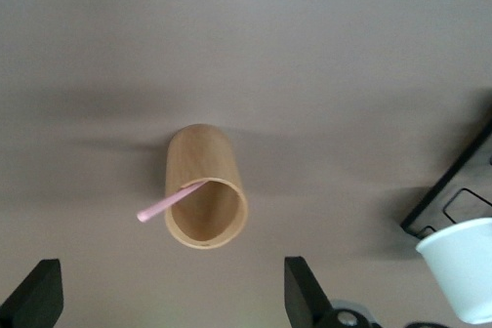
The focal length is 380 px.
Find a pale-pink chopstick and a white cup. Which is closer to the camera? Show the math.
Pale-pink chopstick: at (168, 204), depth ≈ 33.5 cm
White cup: at (471, 269), depth ≈ 39.2 cm
Compare the depths: 33.5 < 39.2
Closer to the camera: pale-pink chopstick
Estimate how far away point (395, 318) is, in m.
0.611
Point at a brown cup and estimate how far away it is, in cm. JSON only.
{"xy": [202, 157], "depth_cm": 37.9}
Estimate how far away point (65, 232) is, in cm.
51.2
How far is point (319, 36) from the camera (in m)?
0.418
